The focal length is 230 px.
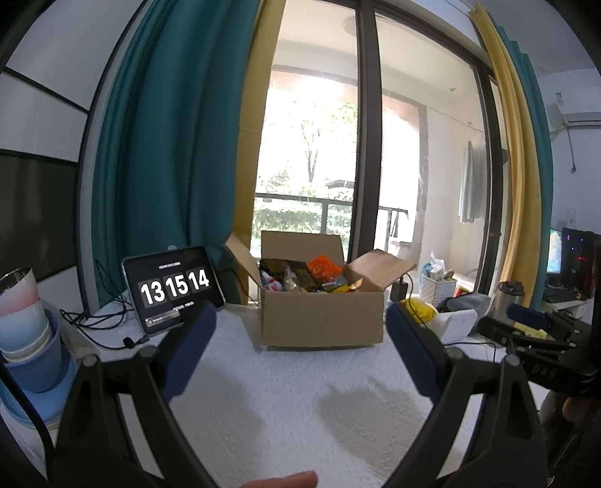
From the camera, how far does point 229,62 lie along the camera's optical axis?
43.0 cm

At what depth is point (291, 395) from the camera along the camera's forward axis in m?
0.312

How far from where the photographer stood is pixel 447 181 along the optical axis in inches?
68.39

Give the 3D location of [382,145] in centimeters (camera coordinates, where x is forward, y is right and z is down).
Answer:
(70.4, 28.7, -33.5)

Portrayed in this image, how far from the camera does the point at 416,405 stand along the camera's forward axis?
275 millimetres

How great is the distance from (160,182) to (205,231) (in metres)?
0.178

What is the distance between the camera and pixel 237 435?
0.215 m

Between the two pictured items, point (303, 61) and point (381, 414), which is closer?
point (381, 414)

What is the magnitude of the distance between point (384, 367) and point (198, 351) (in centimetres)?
42.4

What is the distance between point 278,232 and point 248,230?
11.2cm

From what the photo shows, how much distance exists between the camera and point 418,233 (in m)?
2.173

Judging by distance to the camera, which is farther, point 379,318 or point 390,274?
point 390,274

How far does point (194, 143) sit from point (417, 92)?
1757 mm

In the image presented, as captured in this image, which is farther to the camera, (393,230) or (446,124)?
(393,230)

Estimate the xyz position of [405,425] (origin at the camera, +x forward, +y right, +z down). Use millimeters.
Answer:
(234, 159, 274)

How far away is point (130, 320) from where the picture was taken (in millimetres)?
415

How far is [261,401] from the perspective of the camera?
0.289 meters
